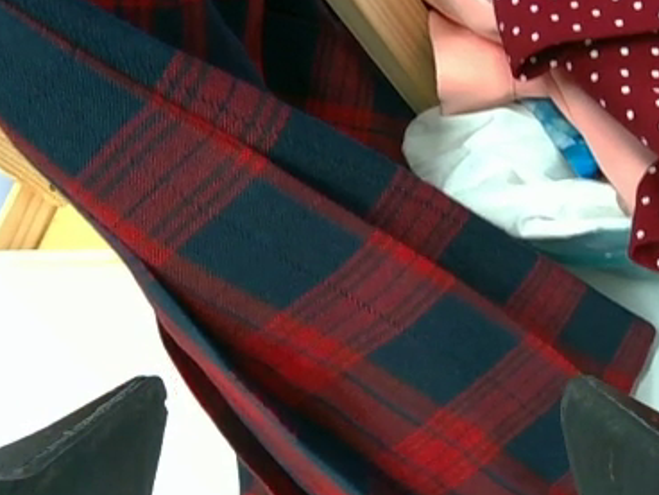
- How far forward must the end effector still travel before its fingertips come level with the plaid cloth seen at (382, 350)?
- around 7.0cm
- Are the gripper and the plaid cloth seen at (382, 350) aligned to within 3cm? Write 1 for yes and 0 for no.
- 0
